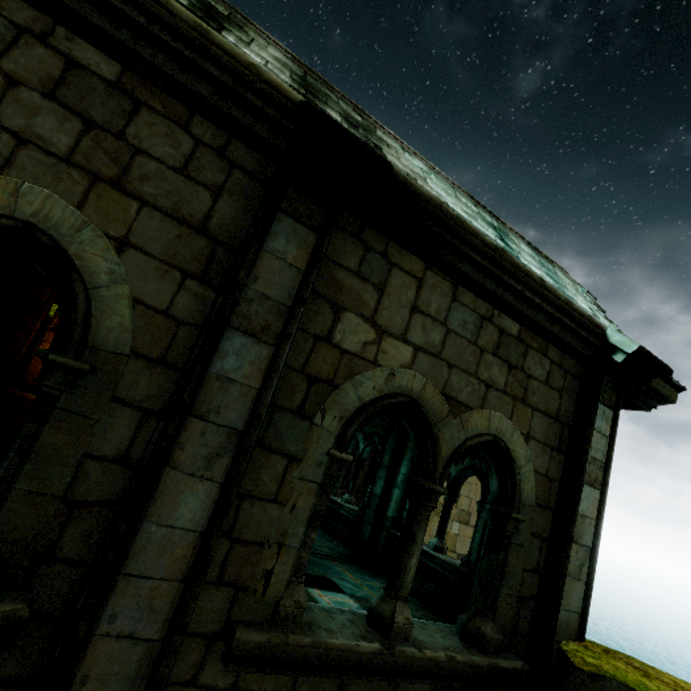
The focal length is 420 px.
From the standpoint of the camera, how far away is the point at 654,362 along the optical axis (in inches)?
171

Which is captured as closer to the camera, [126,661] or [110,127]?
[126,661]

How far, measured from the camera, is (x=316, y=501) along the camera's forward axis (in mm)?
3108

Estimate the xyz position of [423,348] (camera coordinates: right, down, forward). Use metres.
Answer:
(0.69, 0.02, 3.64)

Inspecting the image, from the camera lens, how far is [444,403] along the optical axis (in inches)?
146

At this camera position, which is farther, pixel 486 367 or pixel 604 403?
pixel 604 403

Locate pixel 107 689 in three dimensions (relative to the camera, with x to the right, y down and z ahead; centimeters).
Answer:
(-126, 183, 230)

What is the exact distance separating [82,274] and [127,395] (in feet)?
2.46

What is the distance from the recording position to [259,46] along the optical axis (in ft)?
13.7

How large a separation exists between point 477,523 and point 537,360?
4.86m

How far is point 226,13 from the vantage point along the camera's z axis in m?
4.13

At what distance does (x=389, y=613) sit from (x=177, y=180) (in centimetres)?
355

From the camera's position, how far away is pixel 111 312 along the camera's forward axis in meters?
2.54

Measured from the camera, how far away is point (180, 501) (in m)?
2.53

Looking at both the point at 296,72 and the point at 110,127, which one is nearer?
the point at 110,127

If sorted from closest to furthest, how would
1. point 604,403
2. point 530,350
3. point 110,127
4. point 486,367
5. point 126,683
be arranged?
point 126,683
point 110,127
point 486,367
point 530,350
point 604,403

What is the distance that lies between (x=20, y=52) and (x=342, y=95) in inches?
137

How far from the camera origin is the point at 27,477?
2.31 metres

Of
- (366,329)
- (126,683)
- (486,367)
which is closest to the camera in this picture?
(126,683)

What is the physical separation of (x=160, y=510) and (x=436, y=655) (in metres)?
2.44

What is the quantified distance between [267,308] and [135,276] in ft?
2.67

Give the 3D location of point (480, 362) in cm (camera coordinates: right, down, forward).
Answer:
(128, 16, 395)

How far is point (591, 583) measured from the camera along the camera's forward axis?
4.20 metres
